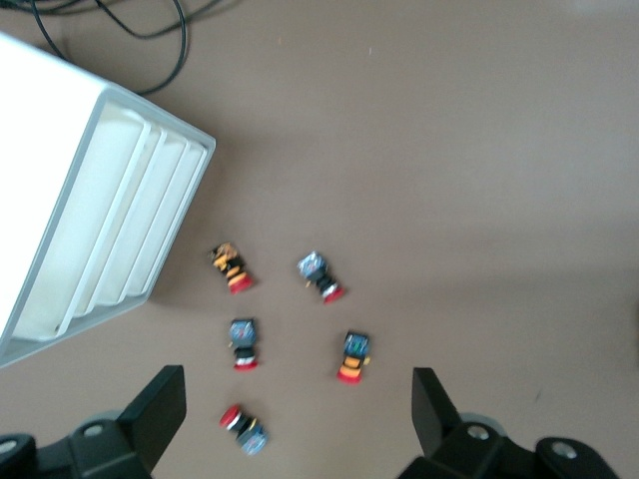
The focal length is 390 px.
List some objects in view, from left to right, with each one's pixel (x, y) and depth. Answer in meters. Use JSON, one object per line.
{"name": "white plastic box", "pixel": [98, 182], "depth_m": 0.378}
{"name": "small toy figure", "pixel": [225, 256], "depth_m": 0.593}
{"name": "small toy figure", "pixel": [243, 333], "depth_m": 0.605}
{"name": "small toy figure", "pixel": [251, 436], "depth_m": 0.622}
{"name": "small toy figure", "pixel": [313, 267], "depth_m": 0.594}
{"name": "small toy figure", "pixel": [355, 344], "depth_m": 0.594}

